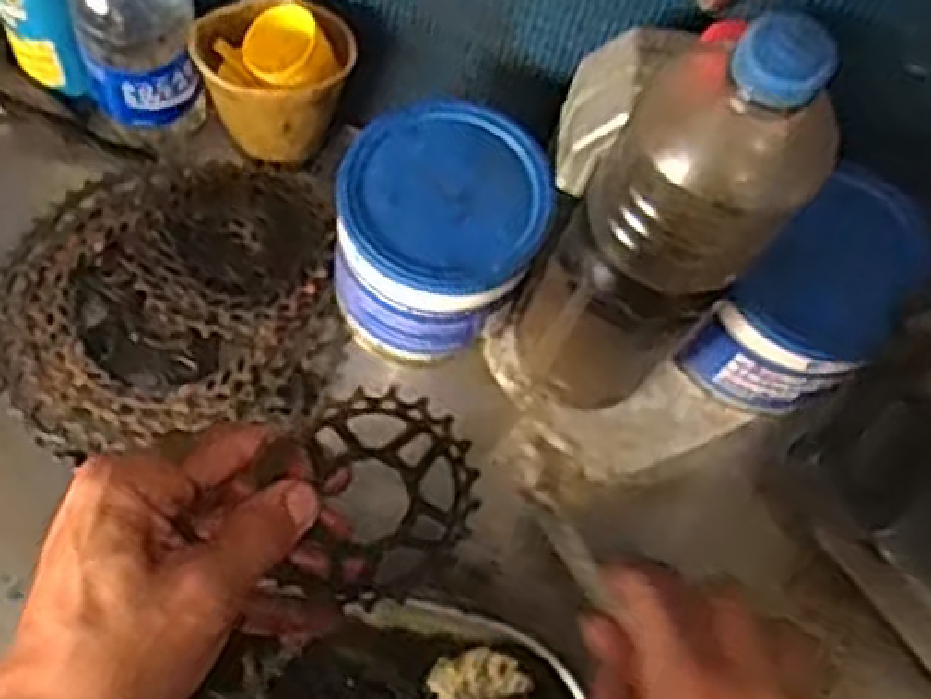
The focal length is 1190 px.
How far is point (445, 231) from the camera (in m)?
0.573
